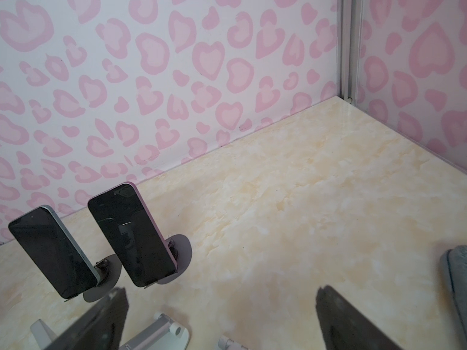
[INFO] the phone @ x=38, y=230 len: 14.5 centimetres
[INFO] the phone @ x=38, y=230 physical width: 7.4 centimetres
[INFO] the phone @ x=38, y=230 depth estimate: 30.9 centimetres
